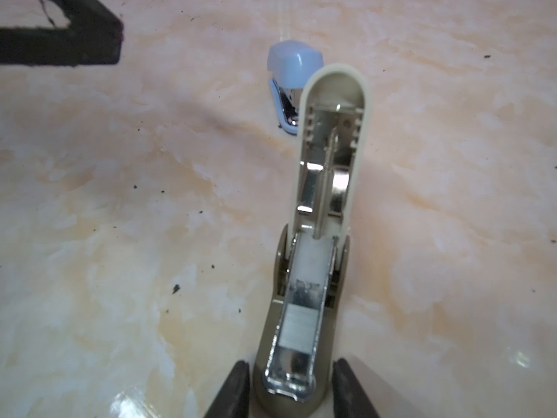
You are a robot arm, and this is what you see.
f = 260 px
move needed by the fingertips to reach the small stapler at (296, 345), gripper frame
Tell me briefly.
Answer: It needs 0.3 centimeters to the right, 1.4 centimeters up and 0.0 centimeters forward.
